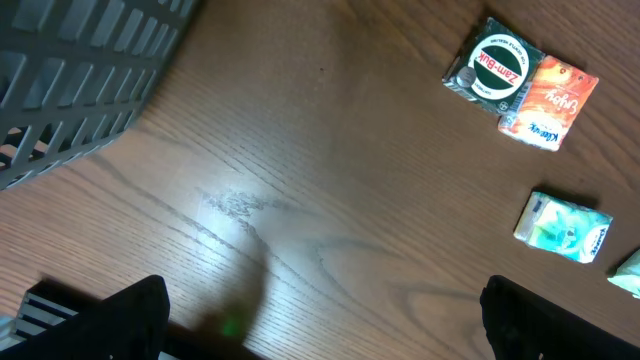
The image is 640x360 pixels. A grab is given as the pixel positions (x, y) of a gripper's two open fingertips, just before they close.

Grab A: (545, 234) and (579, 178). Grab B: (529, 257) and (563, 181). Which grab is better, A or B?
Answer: B

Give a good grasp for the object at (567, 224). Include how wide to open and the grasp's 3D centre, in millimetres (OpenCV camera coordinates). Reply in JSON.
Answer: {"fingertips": [[539, 254], [571, 190]], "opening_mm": 75, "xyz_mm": [246, 45, 341]}

